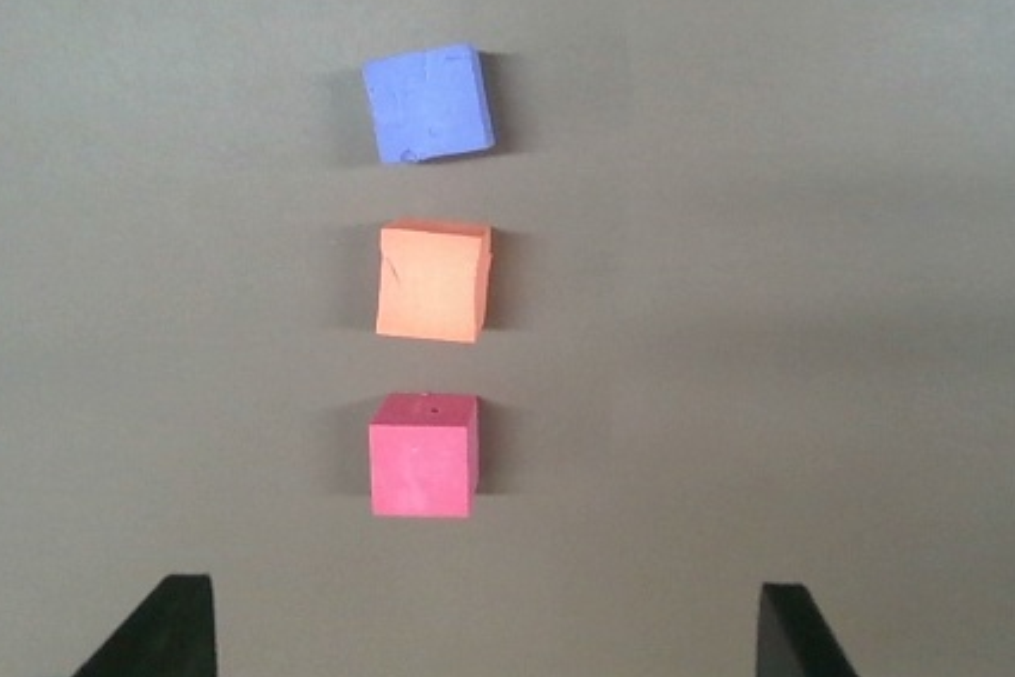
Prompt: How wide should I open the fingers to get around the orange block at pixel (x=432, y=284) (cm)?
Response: 6.5 cm

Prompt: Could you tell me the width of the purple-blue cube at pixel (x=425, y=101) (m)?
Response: 0.065 m

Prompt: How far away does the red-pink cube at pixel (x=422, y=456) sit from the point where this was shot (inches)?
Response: 22.0 in

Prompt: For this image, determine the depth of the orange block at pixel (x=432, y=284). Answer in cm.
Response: 54.2 cm

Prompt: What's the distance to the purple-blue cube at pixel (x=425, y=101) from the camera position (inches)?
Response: 20.3 in

